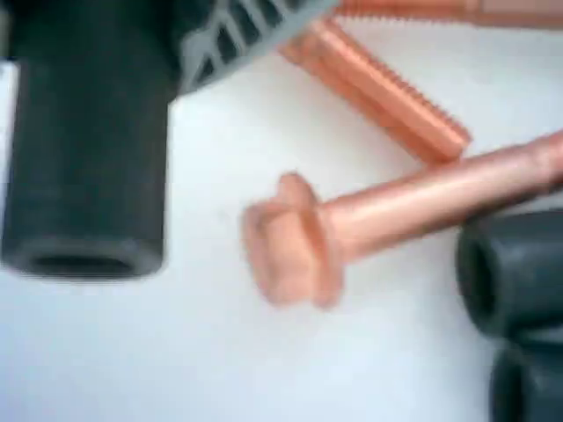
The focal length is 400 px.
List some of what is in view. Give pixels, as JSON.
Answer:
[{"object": "flanged bolt", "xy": [396, 212]}]

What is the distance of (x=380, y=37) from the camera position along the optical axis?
0.17m

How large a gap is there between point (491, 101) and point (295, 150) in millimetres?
89

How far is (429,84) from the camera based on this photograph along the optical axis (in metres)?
0.17

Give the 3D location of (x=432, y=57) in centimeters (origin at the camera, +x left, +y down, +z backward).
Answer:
(-6.6, -6.2, -16.9)

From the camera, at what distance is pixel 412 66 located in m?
0.17

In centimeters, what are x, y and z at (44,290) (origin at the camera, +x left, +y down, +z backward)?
(9.7, 3.6, -16.7)

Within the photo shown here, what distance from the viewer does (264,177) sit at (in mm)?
170

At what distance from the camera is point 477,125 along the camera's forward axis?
177 mm

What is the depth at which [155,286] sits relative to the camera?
0.567ft

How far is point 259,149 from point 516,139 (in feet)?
0.38

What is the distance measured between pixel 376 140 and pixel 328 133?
21 mm

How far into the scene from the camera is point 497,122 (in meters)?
0.18

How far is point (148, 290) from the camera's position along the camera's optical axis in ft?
0.57

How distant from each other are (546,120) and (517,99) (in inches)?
0.68
